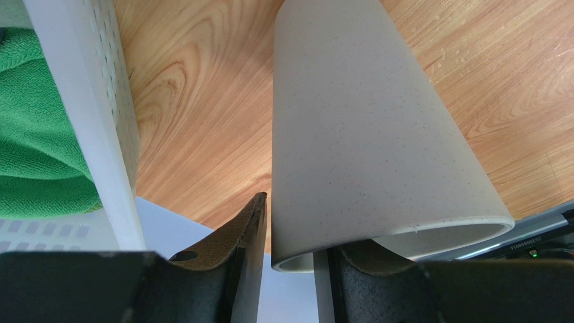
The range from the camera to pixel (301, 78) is 12.3 cm.
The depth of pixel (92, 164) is 10.9 cm.
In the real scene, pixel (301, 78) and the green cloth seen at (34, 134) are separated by 16.6 cm, point to point.
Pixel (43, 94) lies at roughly 15.8 cm from the camera.
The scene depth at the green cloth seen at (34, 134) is 17.1 cm.
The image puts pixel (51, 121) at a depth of 16.7 cm.
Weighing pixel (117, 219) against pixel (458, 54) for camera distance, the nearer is pixel (117, 219).
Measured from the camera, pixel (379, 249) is 7.8 cm away.
